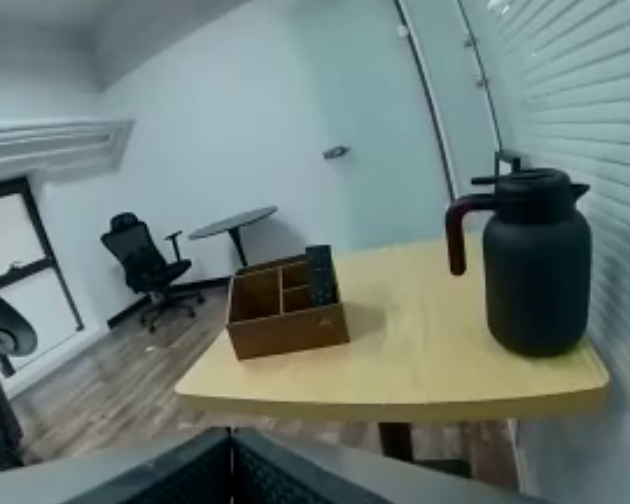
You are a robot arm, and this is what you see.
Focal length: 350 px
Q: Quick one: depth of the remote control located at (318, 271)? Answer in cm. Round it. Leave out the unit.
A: 60
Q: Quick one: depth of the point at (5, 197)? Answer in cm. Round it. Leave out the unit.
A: 256
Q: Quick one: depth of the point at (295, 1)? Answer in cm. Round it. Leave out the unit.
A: 266
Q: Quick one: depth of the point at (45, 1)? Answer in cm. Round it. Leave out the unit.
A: 235
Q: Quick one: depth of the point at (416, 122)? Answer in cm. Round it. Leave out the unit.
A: 275
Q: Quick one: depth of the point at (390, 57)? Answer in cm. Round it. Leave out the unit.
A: 264
